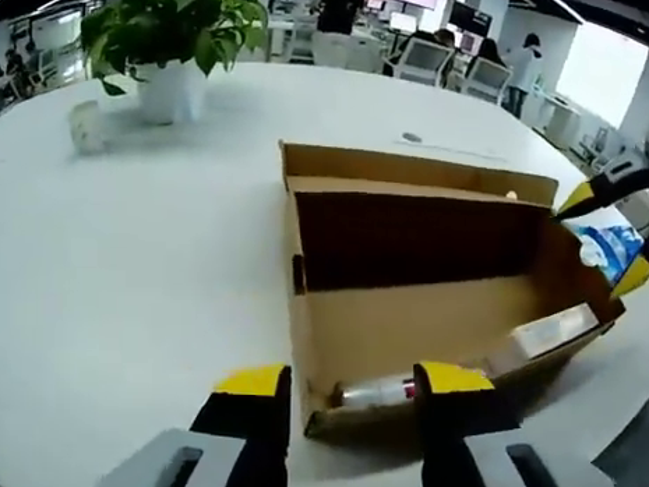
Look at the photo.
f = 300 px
Question: How much farther into the scene does pixel x=515, y=41 lie than pixel x=390, y=249, in m? Tell me briefly.
Answer: Around 3.955 metres deeper.

Question: Is pixel x=154, y=343 in front of pixel x=543, y=267, as seen from the camera? (yes/no)
Answer: Yes.

Question: From this vantage point, how far off is pixel x=126, y=163, in m? Tell me briefly.
Answer: Its depth is about 0.373 metres.

Question: What distance separates pixel x=251, y=390 from the camera, in m? Tell me briefly.
Answer: Close to 0.086 metres.

Question: Depth reading at pixel x=574, y=335, in m? Tell me briefly.
Answer: Depth: 0.172 metres.

